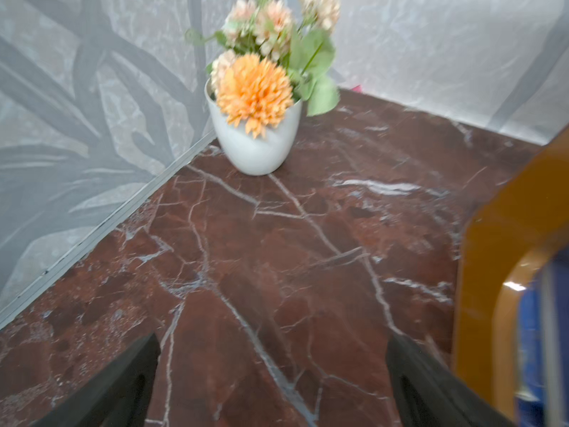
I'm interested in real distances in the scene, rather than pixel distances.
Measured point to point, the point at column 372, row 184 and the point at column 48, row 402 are 329mm apart.
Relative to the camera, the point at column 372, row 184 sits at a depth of 286mm.
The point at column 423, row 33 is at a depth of 352mm.
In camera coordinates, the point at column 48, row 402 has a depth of 151mm.
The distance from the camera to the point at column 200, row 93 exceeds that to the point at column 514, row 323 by 192mm.
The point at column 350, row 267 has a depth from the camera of 223mm.
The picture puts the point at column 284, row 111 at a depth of 197mm.
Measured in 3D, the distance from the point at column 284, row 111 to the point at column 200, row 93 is 217mm.
